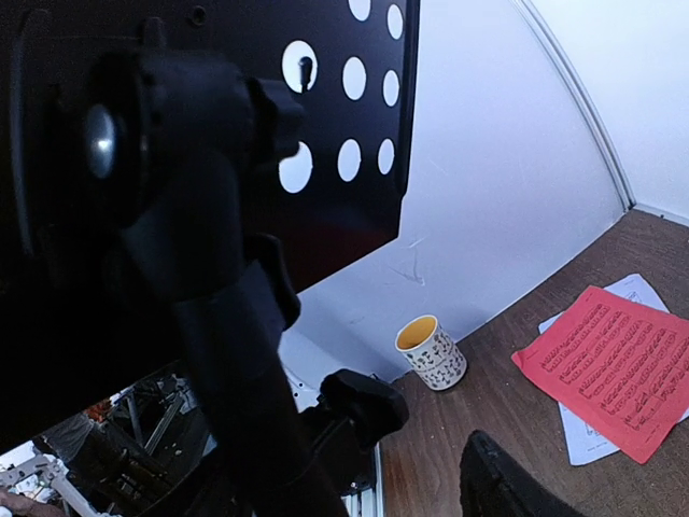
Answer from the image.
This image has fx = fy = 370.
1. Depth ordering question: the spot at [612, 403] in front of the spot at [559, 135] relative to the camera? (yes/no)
Yes
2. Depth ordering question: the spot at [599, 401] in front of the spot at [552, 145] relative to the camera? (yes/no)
Yes
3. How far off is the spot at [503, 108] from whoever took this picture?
637 mm
